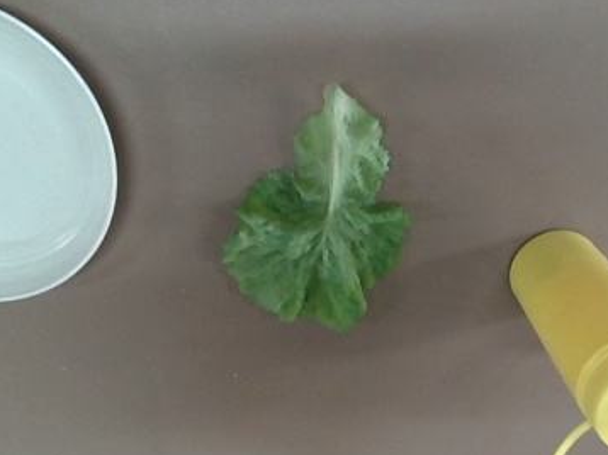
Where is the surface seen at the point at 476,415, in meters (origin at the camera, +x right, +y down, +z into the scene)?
(0.139, 0.152, 0.519)

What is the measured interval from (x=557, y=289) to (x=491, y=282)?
81mm

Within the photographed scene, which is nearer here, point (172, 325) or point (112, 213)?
point (112, 213)

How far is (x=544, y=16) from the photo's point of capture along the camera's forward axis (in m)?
0.404

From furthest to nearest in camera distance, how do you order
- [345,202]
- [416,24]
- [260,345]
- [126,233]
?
[260,345]
[126,233]
[345,202]
[416,24]

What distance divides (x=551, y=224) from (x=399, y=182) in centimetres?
11.2

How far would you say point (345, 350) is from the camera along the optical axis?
497 millimetres

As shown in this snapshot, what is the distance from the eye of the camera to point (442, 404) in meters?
0.515

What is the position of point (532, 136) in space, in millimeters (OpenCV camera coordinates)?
(151, -60, 433)

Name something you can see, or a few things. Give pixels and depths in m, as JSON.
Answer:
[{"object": "lettuce leaf", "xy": [321, 218], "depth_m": 0.439}]

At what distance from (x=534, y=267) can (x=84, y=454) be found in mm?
386

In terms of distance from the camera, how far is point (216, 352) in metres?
0.499

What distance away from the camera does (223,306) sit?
485 millimetres

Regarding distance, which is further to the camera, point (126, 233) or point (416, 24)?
point (126, 233)

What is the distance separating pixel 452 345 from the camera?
1.623 ft

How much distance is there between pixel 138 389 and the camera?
51.2cm

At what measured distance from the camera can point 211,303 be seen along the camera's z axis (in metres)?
0.483

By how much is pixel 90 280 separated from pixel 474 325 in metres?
0.284
